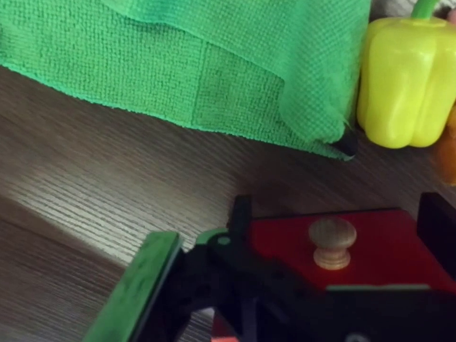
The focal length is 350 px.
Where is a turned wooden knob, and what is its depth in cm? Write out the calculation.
Location: (331, 229)
Opposite edges: (329, 217), (339, 268)
Size in pixels = sqrt((339 - 329)^2 + (268 - 217)^2) = 52 px
Actual size: about 2.2 cm
Depth = focal length * actual size / size in pixels = 350 * 2.2 / 52 = 14.8 cm
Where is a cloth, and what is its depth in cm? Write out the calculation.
Location: (232, 67)
Opposite edges: (34, 79), (357, 79)
Size in pixels = 357 - 34 = 323 px
Actual size: about 15.8 cm
Depth = focal length * actual size / size in pixels = 350 * 15.8 / 323 = 17.1 cm
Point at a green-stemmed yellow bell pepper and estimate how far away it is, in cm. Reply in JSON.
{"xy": [420, 53], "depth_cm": 13.5}
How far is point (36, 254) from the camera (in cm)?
22.9
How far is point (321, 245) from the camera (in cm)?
14.6
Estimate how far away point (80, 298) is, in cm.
24.7
